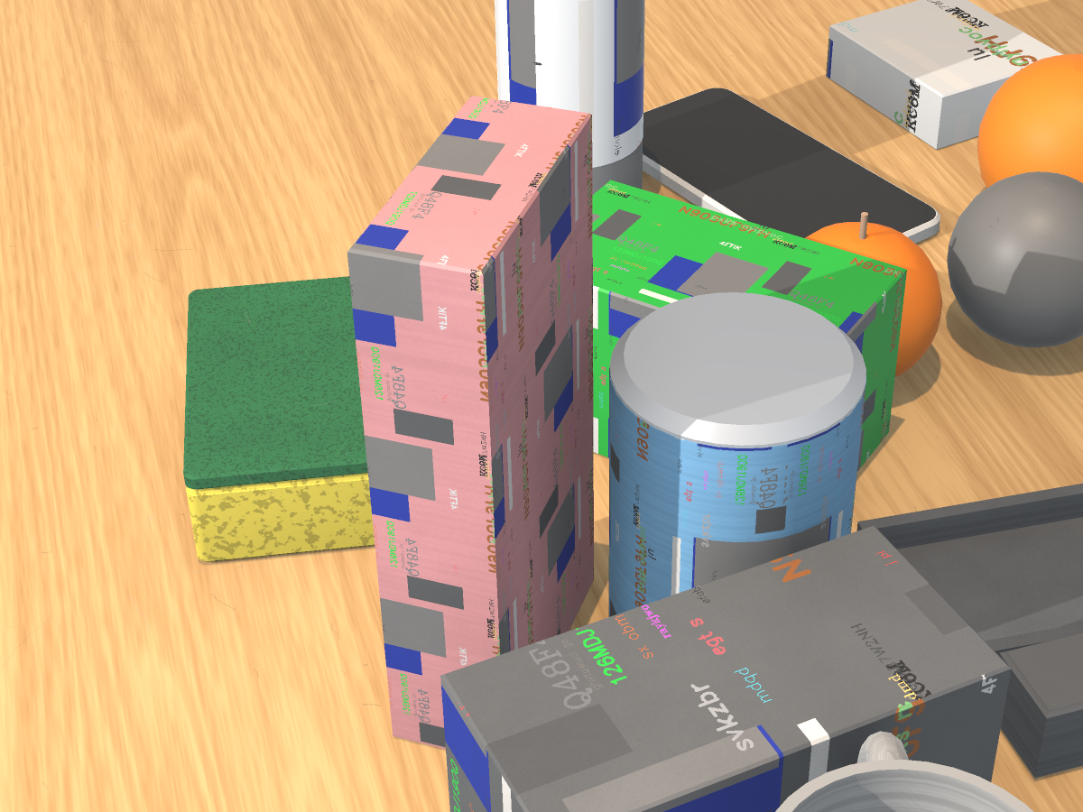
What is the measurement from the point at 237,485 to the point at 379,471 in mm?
126

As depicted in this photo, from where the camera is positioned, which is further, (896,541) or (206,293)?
(206,293)

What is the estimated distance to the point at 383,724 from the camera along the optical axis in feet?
1.941

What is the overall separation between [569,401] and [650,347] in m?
0.030

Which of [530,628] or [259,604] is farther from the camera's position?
[259,604]

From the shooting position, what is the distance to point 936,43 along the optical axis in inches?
35.14

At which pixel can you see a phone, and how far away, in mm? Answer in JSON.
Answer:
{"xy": [769, 170], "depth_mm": 841}

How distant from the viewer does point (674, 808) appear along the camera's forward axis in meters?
0.472

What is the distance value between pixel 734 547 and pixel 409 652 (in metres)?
0.100

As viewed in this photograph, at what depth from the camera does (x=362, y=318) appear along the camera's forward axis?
1.618 ft

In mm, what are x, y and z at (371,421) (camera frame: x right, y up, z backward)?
(-45, -4, -513)

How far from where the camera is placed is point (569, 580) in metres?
0.610

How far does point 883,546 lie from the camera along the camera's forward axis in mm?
542

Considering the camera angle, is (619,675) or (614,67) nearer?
(619,675)

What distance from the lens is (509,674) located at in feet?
1.654

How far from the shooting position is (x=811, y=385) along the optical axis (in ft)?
1.780

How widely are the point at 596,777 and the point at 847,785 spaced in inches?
2.63

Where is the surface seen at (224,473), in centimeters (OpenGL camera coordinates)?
(-10.4, -2.2, -63.1)
